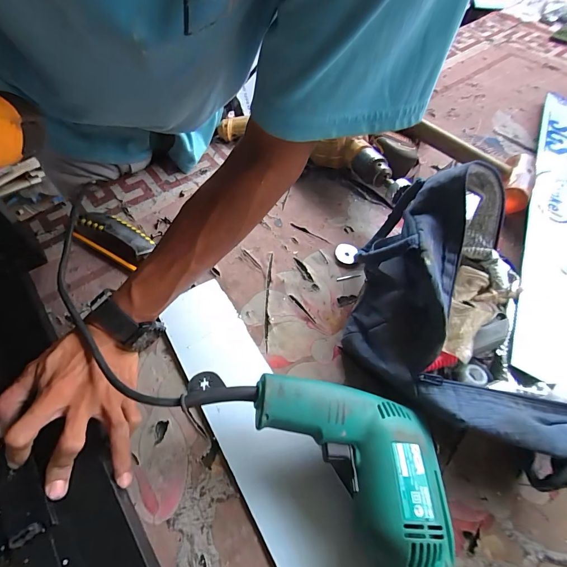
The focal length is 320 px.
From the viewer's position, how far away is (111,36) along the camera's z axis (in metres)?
0.19

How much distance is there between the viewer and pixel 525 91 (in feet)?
2.32

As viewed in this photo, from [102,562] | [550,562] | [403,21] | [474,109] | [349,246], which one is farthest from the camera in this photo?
[474,109]

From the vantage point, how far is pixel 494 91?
704 mm

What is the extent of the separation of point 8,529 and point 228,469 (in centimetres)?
16.9

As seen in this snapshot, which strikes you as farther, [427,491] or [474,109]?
[474,109]

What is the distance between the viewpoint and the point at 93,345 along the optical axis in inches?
11.83

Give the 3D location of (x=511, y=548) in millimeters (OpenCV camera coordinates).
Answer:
(189, 220, 262)

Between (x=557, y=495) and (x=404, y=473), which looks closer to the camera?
(x=404, y=473)

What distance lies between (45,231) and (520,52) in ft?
3.75

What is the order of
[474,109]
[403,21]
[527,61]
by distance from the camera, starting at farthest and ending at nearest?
1. [527,61]
2. [474,109]
3. [403,21]

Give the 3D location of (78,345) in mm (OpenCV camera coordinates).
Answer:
(-197, 60, 303)

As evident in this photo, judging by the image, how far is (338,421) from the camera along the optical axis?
265mm

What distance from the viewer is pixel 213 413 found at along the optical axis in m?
0.31

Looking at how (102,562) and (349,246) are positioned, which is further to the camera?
(349,246)

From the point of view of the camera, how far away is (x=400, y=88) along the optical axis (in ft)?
0.81

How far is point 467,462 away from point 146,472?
0.30m

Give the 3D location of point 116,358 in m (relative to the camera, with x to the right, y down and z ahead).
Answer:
(-0.172, 0.077, 0.325)

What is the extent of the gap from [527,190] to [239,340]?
0.46 m

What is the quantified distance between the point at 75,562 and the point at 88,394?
11.9 centimetres

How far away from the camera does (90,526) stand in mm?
246

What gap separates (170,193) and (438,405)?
1.495ft

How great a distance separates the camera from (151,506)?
27.6 centimetres
